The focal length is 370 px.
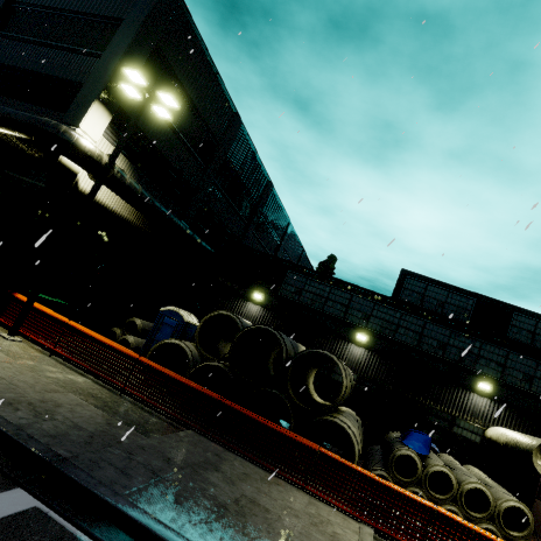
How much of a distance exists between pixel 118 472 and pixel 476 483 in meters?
10.5

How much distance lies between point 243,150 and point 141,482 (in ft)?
73.0

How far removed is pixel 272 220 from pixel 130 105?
18.8 m

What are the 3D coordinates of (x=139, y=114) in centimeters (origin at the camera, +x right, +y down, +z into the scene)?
(-479, -575, 1422)

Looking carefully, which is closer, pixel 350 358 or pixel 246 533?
pixel 246 533

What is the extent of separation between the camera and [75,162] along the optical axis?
13.7 meters

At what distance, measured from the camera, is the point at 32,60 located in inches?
652

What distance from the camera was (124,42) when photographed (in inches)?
595

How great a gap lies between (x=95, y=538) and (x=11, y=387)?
469cm

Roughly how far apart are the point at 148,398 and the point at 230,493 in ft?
15.4

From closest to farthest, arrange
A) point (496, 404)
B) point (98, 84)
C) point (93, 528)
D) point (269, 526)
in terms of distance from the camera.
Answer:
point (93, 528) < point (269, 526) < point (98, 84) < point (496, 404)

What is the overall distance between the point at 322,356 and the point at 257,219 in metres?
18.7

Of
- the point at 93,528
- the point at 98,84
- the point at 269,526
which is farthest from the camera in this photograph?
the point at 98,84

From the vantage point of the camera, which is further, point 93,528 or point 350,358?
point 350,358

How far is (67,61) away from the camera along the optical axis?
1598 centimetres

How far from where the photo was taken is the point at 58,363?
12.2 m

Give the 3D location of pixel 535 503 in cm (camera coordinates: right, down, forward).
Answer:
(1230, 1076, 1638)

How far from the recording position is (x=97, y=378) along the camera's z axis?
467 inches

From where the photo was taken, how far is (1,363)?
962cm

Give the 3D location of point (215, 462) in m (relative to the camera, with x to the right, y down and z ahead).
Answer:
(-1.27, 4.56, 8.88)

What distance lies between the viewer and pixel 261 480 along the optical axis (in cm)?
891

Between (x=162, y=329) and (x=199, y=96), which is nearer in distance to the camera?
(x=162, y=329)

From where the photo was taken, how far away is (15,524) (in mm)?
4853
